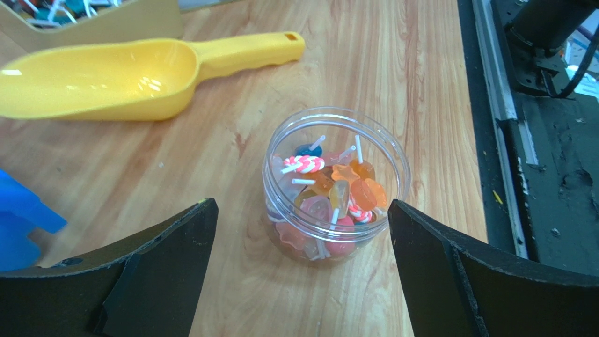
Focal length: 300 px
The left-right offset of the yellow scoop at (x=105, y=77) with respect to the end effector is 14 cm to the left.
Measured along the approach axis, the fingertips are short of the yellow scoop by 10 cm.
